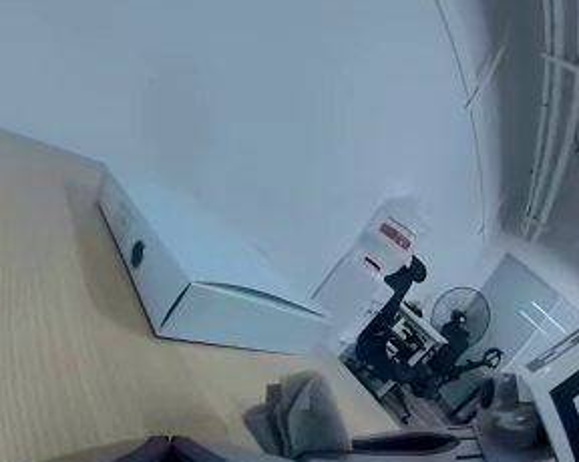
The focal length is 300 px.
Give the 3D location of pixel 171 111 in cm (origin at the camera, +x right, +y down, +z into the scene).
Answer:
(-30.4, -34.7, 80.1)

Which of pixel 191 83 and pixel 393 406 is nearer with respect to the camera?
pixel 191 83

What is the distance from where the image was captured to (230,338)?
0.906 ft

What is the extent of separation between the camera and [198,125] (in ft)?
2.88

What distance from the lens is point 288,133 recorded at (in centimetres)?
114.3

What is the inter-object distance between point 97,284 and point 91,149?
614mm

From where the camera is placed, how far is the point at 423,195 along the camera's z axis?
2.23 metres

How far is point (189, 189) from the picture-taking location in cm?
95.6

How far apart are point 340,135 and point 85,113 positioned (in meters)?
1.00

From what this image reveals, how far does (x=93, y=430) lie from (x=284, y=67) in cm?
110.5

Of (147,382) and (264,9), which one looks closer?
(147,382)

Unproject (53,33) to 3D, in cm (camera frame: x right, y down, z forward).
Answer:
(-47.3, -48.6, 50.4)

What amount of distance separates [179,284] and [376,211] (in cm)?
176.5

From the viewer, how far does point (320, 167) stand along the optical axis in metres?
1.35

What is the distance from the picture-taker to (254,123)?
40.17 inches

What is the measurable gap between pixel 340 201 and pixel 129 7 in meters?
1.20

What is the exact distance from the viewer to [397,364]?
220.7 centimetres

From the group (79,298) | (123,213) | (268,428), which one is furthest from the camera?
(123,213)

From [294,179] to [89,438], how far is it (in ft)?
3.99

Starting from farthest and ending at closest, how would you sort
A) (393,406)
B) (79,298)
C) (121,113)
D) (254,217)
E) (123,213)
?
(393,406), (254,217), (121,113), (123,213), (79,298)

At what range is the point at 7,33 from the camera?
42.8 centimetres

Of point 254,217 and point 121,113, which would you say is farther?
point 254,217

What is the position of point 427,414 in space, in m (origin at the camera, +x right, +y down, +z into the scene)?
(1.771, 2.029, 3.345)
